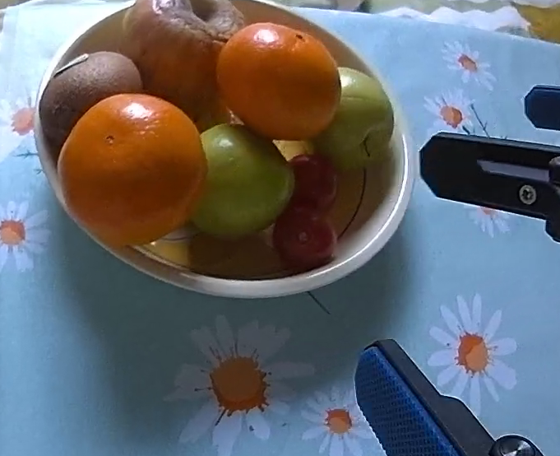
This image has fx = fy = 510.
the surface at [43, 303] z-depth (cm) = 21
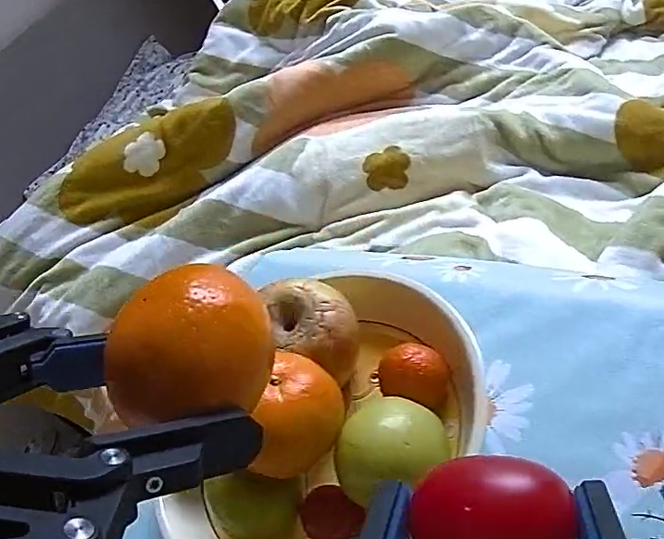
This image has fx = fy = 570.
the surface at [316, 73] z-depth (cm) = 86
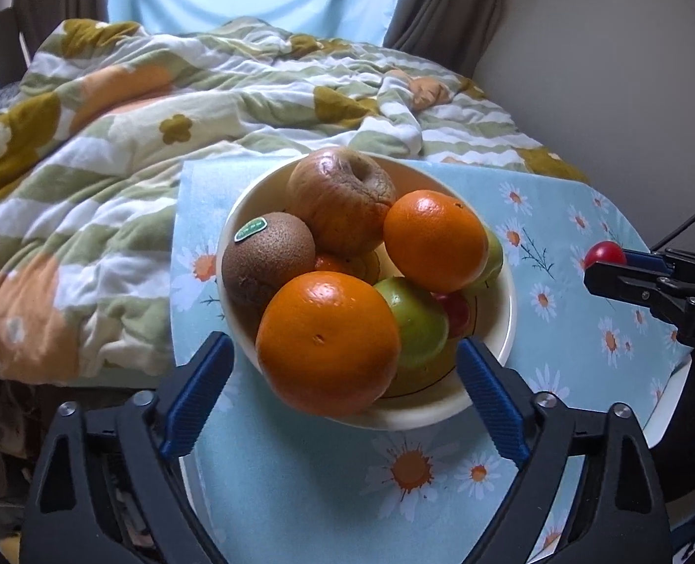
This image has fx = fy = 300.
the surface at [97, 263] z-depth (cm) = 33
